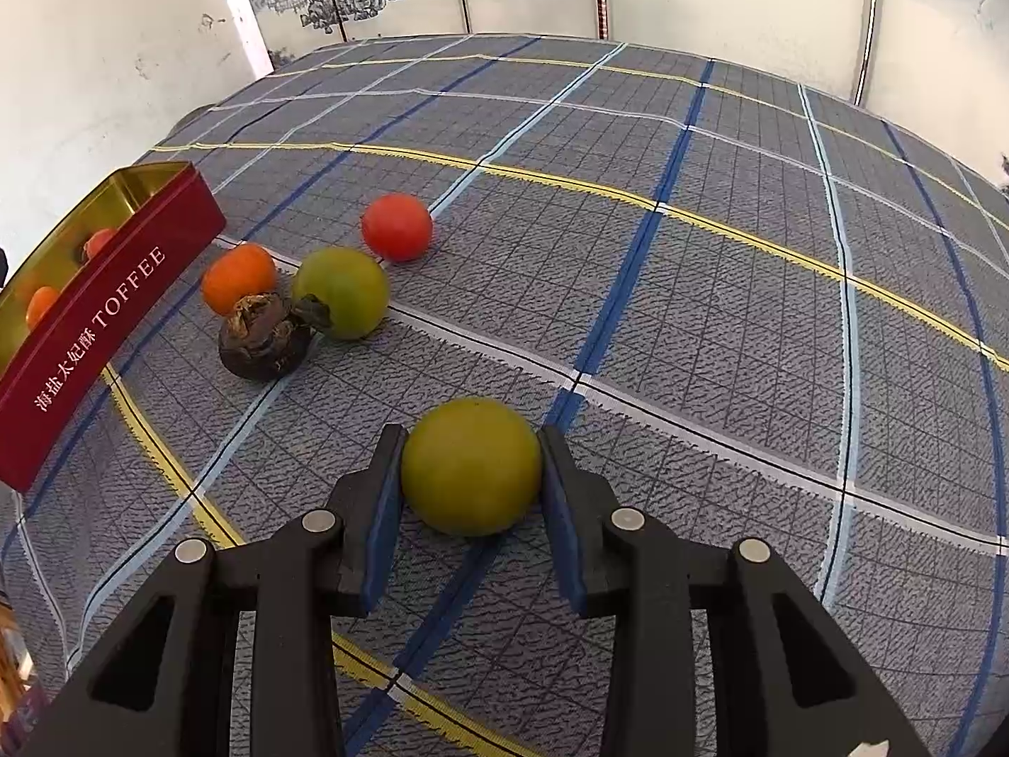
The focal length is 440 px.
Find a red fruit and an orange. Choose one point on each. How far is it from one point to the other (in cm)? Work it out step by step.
Red fruit: at (396, 223), depth ≈ 17.8 cm
Orange: at (243, 271), depth ≈ 17.1 cm
Difference in the image plane ≈ 7.0 cm
Depth difference = 17.8 − 17.1 = 0.7 cm
Distance = √(difference in the image plane² + depth difference²) = √(7.0² + 0.7²) = 7.0 cm
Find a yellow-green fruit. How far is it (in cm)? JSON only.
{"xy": [471, 457], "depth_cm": 9.9}
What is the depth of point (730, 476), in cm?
11.1
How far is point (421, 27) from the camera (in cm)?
104.9
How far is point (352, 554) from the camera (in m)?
0.071
